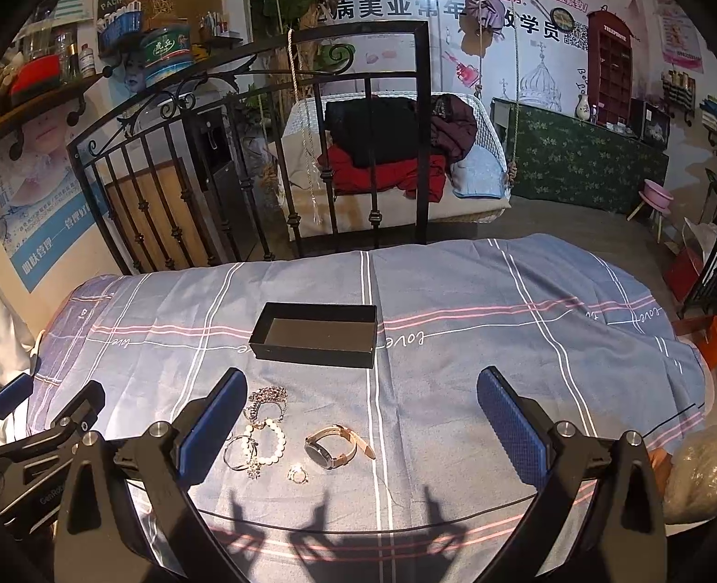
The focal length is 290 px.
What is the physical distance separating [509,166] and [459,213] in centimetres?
34.8

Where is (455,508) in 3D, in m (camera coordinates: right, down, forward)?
(0.111, 0.251, 0.242)

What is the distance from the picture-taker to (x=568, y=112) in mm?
1621

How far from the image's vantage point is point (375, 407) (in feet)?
1.20

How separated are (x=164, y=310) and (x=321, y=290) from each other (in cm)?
37.0

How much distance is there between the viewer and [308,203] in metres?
1.23

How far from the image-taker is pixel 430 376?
39.0 centimetres

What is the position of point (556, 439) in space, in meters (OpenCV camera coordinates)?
(0.057, 0.043, 0.059)

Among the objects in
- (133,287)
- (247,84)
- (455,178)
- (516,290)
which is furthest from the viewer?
(247,84)

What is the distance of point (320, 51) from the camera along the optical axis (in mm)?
1409

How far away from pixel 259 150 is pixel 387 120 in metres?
1.18

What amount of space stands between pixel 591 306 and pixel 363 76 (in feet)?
2.18

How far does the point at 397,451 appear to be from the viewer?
31.2cm

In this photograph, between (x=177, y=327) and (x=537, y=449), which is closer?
(x=537, y=449)

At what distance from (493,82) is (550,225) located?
4.156ft

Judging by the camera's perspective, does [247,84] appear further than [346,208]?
Yes

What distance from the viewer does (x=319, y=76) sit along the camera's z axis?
1.595 feet

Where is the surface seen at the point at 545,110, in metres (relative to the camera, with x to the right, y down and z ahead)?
(1.353, -1.302, 1.398)

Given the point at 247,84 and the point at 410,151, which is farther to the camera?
the point at 247,84

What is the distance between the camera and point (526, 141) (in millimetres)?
1586

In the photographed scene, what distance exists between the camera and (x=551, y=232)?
1538 mm

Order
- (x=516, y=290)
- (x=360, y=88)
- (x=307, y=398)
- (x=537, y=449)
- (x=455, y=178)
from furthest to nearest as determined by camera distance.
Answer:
(x=360, y=88) > (x=455, y=178) > (x=516, y=290) > (x=307, y=398) > (x=537, y=449)

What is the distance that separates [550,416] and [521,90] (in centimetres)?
252.6
